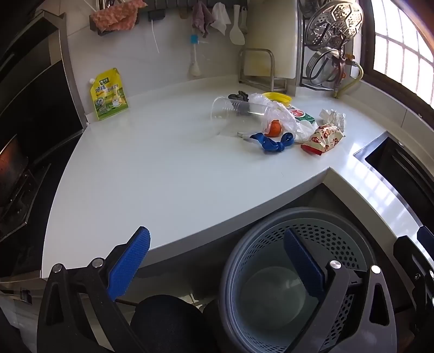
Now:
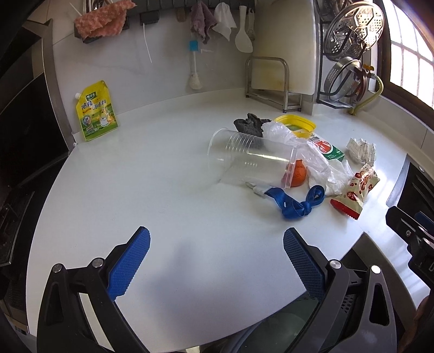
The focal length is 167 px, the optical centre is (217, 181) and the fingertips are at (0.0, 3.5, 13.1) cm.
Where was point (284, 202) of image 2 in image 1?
[264, 141]
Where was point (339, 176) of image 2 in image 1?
[307, 130]
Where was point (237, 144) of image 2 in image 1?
[229, 106]
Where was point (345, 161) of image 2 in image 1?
[314, 123]
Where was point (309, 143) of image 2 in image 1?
[282, 106]
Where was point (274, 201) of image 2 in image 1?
[258, 142]
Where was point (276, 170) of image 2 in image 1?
[258, 124]
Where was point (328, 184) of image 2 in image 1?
[297, 133]
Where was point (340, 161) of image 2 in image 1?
[309, 122]
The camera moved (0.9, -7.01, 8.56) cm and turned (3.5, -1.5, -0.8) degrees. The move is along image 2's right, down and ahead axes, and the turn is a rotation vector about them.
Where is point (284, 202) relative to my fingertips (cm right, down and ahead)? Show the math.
Same point in image 1: (264, 141)
Lens distortion: too large to triangulate
Depth by eye ≈ 16.7 cm
Right of the camera ≈ 7.2 cm
Down from the camera ≈ 2.2 cm
Offset = (right, down, depth) - fingertips = (7.2, 2.2, 16.7) - (0.0, 3.5, 13.1) = (7.2, -1.3, 3.6) cm
If I closed now, would that point be between the fingertips? no
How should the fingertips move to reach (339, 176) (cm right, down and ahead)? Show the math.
Same point in image 1: (307, 130)
Lens distortion: too large to triangulate
Depth by eye ≈ 18.7 cm
Right of the camera ≈ 17.1 cm
Down from the camera ≈ -0.7 cm
Offset = (right, down, depth) - fingertips = (17.1, -0.7, 18.7) - (0.0, 3.5, 13.1) = (17.1, -4.2, 5.6) cm
If I closed now, would that point be between the fingertips? no
